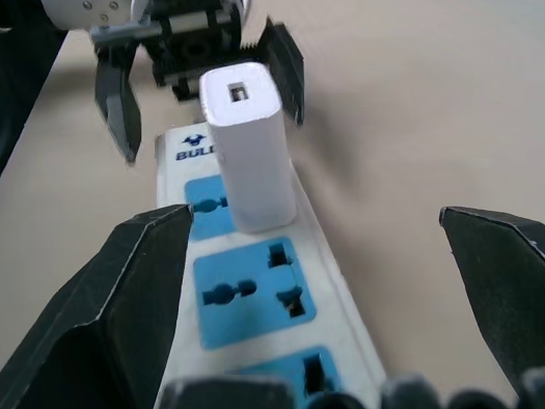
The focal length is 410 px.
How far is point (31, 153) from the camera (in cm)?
26.5
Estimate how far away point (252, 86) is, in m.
0.139
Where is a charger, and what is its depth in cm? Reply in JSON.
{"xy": [249, 155], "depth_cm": 13.2}
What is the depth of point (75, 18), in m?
0.290
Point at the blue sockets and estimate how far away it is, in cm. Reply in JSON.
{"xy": [251, 288], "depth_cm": 13.6}
